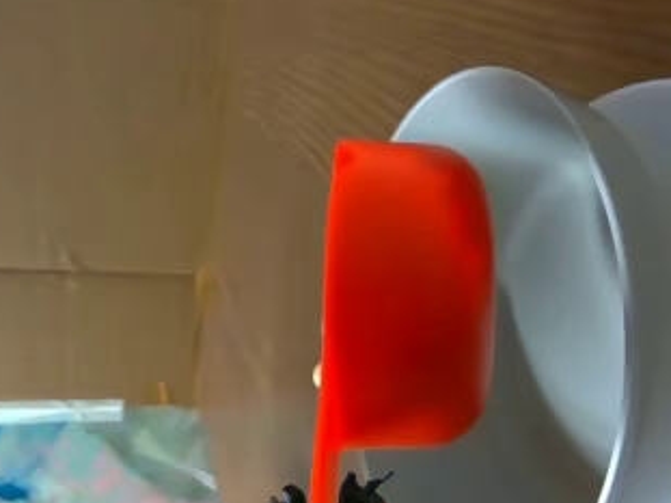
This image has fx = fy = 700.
Prompt: Any idea how far the spot at pixel column 266, row 199 is from the spot at pixel column 585, row 322? Measure in centimeters. Number only.
Response: 50.2

Prompt: Next: depth of the spot at pixel column 169, row 458 minus depth of the spot at pixel column 577, row 85. Measure in centimeters. Number only.
Response: 82.0

Prompt: Which lies at the greater depth: the spot at pixel column 523, row 383 or the spot at pixel column 266, row 199?
Response: spot at pixel column 266, row 199

